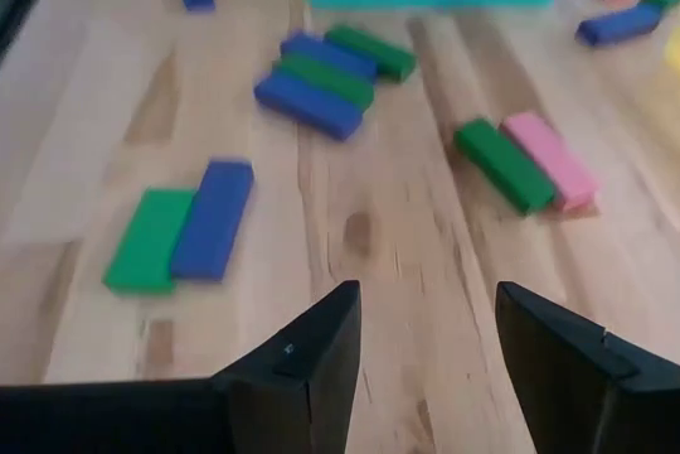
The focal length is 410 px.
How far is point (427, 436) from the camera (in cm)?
18.3
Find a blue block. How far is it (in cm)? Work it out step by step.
Location: (200, 256)
Edge pixels: (189, 212), (237, 227)
Apparent span = sqrt((237 - 189)^2 + (227 - 212)^2) = 50 px
Physical span ≈ 2.8 cm
Distance from the camera = focal length * physical span / apparent span = 410 * 2.8 / 50 = 23.0 cm
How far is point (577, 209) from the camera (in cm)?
25.7
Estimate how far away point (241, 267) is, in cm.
22.5
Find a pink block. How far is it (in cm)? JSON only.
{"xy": [542, 145], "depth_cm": 26.7}
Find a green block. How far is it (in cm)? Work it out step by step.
Location: (514, 174)
Edge pixels: (490, 179), (520, 150)
Apparent span = sqrt((520 - 490)^2 + (179 - 150)^2) = 42 px
Physical span ≈ 2.8 cm
Distance from the camera = focal length * physical span / apparent span = 410 * 2.8 / 42 = 27.3 cm
